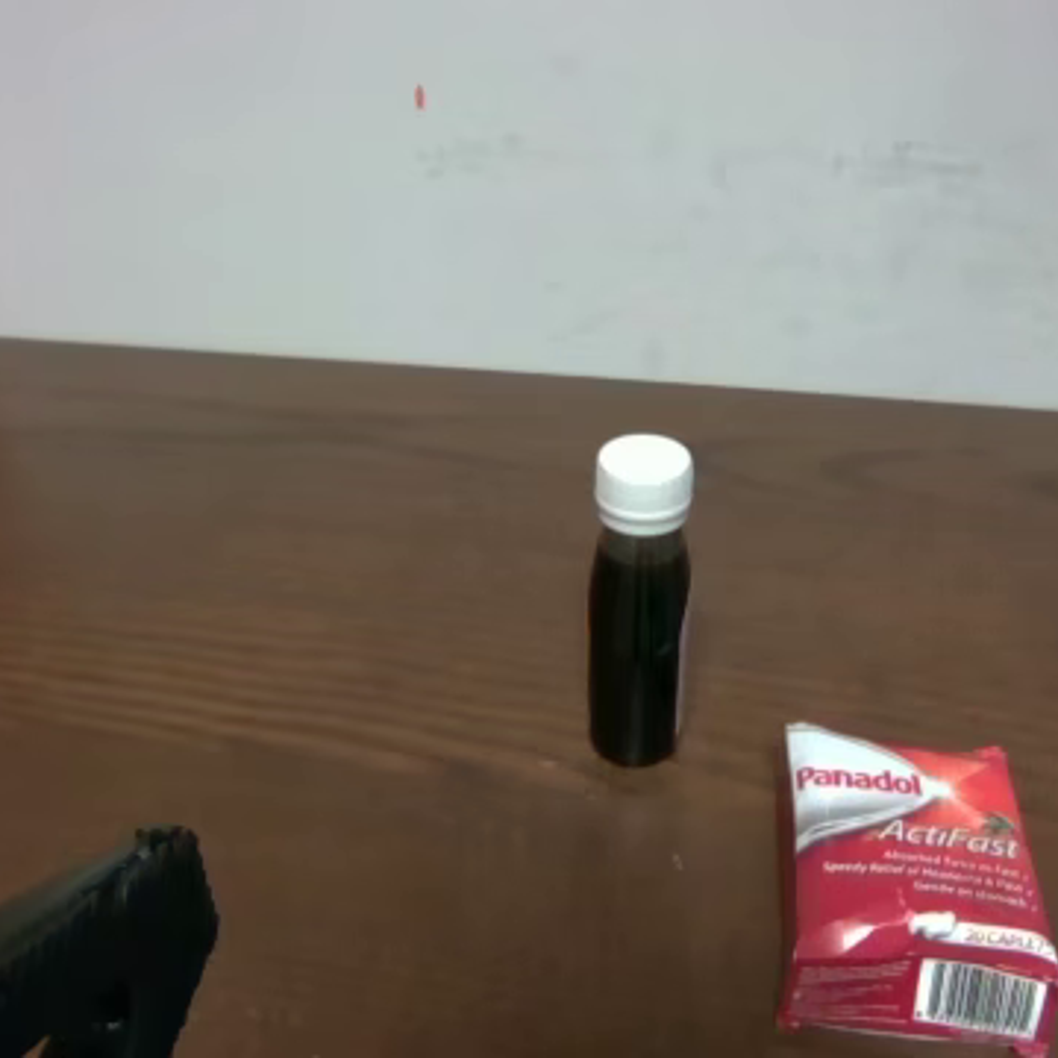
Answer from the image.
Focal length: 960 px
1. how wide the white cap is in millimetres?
about 28 mm
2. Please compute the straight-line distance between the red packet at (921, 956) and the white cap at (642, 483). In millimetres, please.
about 147 mm
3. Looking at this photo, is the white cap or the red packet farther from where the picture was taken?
the white cap
